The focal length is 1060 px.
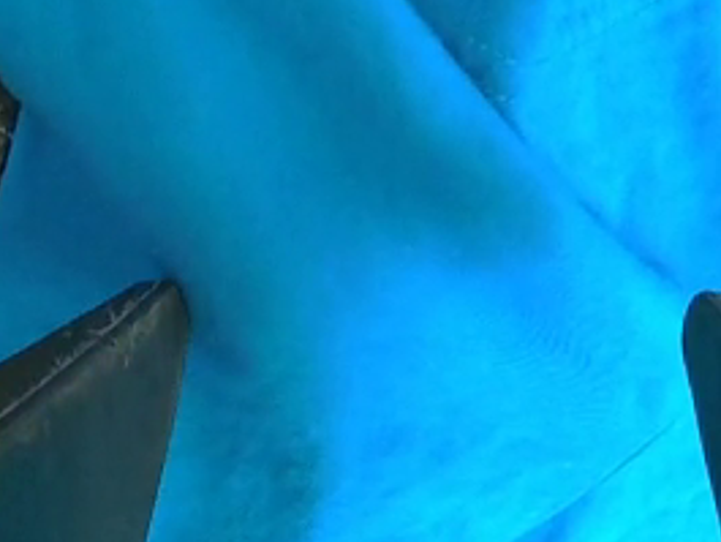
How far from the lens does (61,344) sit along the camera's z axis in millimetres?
114

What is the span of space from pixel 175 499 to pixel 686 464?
11.2cm

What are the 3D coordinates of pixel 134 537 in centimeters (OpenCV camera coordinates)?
(-2.6, 3.1, 13.1)

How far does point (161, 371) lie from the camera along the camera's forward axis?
0.14 meters

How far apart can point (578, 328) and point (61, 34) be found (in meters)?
0.10

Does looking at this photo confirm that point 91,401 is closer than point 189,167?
Yes

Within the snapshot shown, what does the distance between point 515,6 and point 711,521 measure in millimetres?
130

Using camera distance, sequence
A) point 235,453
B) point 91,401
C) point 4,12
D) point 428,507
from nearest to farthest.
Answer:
point 91,401 < point 4,12 < point 235,453 < point 428,507

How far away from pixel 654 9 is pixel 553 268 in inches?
2.06

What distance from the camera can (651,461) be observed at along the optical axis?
0.21 metres

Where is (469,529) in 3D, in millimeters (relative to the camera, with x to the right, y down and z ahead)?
(20, 45, 192)

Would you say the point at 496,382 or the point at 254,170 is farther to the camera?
the point at 496,382

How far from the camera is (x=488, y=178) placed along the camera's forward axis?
15.8cm

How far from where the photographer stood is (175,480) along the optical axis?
0.16 metres

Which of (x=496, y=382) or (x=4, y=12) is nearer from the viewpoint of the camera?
(x=4, y=12)

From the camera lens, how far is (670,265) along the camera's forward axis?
7.92 inches

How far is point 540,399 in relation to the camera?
0.19 m

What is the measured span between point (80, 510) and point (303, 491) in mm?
57

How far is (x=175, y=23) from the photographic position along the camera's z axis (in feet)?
0.44

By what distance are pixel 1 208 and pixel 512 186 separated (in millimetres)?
73

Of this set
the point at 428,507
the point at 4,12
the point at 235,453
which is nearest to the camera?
the point at 4,12

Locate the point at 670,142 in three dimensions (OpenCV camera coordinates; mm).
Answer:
(59, -24, 195)

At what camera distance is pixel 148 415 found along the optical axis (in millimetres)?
133
